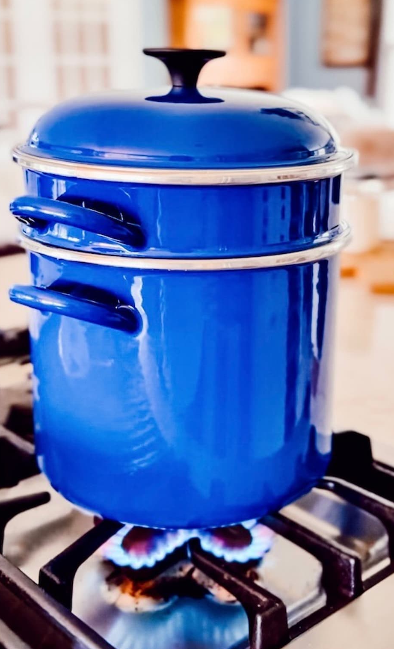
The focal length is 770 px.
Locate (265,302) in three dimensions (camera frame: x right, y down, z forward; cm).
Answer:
(4, -1, 42)

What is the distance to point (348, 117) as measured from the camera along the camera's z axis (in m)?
3.15

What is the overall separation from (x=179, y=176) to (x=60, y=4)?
5514mm

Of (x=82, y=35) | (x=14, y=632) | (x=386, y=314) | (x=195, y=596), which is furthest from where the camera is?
(x=82, y=35)

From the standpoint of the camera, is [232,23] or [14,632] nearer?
[14,632]

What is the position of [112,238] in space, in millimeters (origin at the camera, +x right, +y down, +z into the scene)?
(-44, -45, 396)

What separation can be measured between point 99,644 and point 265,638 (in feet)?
0.28

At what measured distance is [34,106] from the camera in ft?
17.0

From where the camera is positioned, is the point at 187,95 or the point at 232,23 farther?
the point at 232,23

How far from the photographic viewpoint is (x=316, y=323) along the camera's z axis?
0.46 m

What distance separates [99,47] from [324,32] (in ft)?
6.47

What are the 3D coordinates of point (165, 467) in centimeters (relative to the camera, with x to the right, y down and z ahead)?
(-2, 8, 43)

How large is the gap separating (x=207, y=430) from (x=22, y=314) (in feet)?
1.96

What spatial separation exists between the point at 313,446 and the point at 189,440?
96 millimetres

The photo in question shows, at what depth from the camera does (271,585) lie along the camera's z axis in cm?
48

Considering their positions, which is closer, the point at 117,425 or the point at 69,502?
the point at 117,425

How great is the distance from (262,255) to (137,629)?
226 millimetres

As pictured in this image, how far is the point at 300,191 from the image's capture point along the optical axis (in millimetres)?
418

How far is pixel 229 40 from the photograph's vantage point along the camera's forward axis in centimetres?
567

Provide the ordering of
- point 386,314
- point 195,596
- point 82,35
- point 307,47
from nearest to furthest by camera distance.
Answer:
point 195,596 < point 386,314 < point 82,35 < point 307,47

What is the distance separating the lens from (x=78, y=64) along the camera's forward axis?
5472 mm

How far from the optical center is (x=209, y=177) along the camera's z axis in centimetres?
38

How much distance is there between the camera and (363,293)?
1.06 meters
